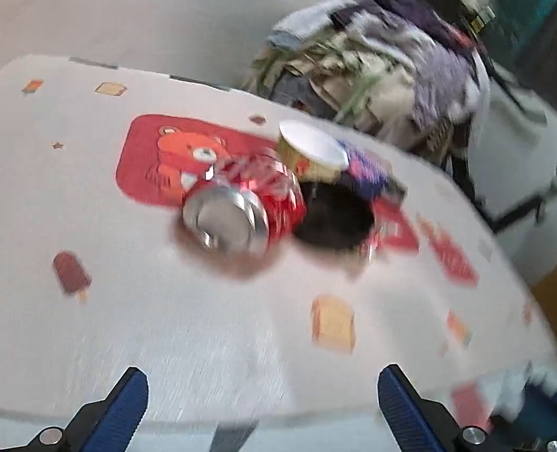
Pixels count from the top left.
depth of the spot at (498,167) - 129.2 centimetres
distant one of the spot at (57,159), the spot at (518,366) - the spot at (518,366)
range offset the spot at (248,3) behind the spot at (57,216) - 75.5 centimetres
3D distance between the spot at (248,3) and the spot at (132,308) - 115.1 centimetres
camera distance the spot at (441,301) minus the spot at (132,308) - 16.1 centimetres
